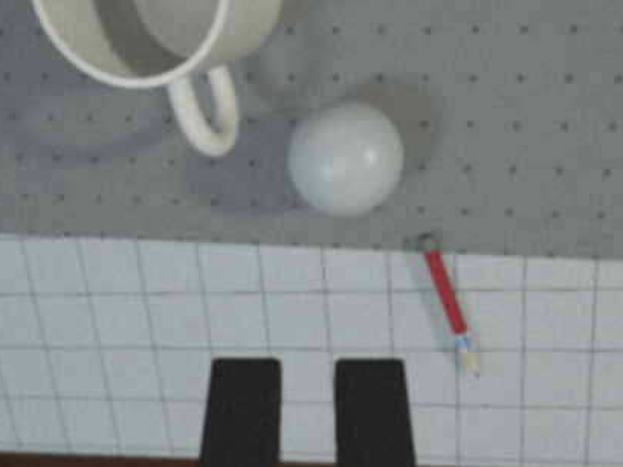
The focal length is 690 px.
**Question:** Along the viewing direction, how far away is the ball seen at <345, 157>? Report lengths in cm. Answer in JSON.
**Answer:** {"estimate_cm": 29.9}

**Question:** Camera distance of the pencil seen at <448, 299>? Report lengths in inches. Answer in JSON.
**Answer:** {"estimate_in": 14.2}

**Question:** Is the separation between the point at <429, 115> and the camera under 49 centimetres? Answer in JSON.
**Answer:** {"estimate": true}

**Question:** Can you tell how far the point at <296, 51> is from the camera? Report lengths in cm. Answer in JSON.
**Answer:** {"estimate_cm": 34.1}

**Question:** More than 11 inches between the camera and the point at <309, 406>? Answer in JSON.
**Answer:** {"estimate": true}

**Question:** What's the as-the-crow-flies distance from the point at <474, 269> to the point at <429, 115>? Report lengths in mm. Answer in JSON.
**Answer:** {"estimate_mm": 85}

